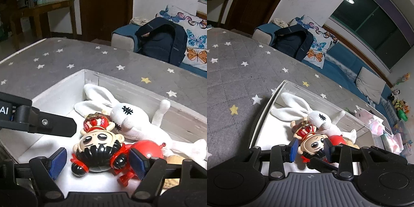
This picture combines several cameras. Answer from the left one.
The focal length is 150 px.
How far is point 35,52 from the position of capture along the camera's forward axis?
1.748 feet

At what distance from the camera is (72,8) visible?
2077 millimetres

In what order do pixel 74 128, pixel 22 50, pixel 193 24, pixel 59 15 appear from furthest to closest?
pixel 59 15 → pixel 193 24 → pixel 22 50 → pixel 74 128

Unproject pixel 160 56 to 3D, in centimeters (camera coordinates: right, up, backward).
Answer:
(44.9, 37.6, -109.7)

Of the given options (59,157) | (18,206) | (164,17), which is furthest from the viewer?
(164,17)

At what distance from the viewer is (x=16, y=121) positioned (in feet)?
0.252

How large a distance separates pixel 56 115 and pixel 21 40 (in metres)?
3.719

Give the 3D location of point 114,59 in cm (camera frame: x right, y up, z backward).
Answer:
(3.5, 13.5, -45.5)

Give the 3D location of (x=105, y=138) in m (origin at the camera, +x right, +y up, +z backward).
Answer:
(0.002, -0.041, -0.178)

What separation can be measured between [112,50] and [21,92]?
0.326 m

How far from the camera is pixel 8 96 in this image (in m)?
0.073

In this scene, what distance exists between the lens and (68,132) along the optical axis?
0.456 feet

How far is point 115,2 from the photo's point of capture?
189.9 centimetres

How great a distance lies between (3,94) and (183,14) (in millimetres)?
1708

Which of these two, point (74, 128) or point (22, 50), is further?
point (22, 50)

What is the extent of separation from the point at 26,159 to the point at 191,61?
1.374 meters

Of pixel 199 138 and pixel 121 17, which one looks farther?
pixel 121 17

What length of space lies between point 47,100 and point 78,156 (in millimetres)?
104

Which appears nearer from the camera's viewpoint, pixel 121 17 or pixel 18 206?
pixel 18 206

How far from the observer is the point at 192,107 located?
298mm

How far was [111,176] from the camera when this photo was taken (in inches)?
7.53

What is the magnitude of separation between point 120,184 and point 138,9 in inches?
78.57

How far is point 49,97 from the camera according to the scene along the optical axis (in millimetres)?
227
